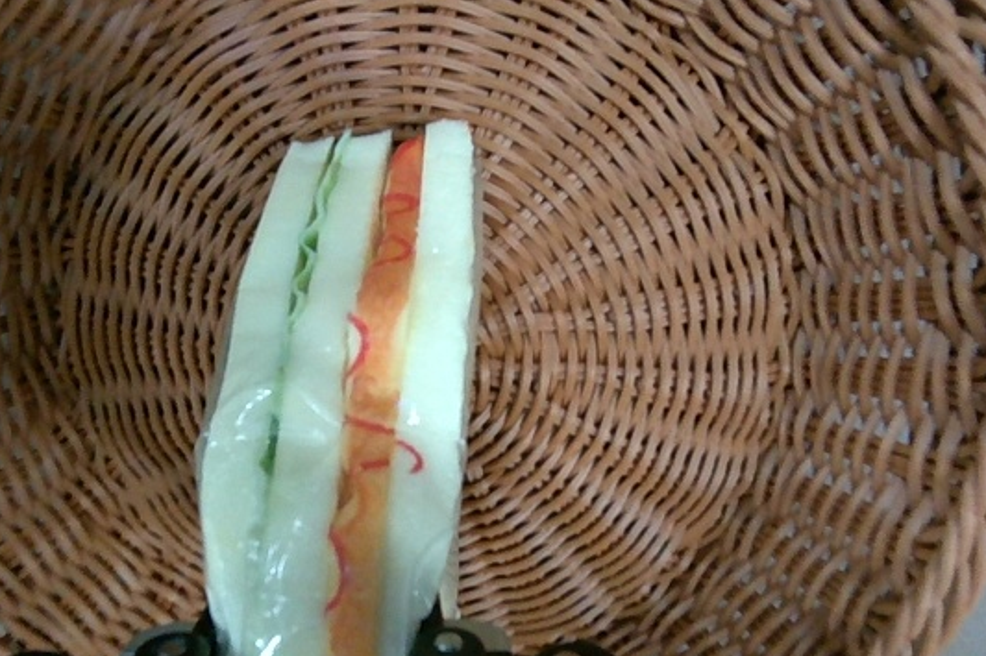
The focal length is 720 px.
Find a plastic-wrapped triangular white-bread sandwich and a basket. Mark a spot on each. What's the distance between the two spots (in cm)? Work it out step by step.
Plastic-wrapped triangular white-bread sandwich: pixel (332, 451), depth ≈ 13.3 cm
Basket: pixel (735, 102), depth ≈ 18.6 cm
Gap in the image plane ≈ 12.9 cm
Depth gap = 18.6 - 13.3 = 5.3 cm
Straight-line distance = √(gap in the image plane² + depth gap²) = √(12.9² + 5.3²) = 13.9 cm
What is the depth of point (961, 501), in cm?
16.2
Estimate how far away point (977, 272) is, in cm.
15.5
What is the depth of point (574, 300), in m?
0.201
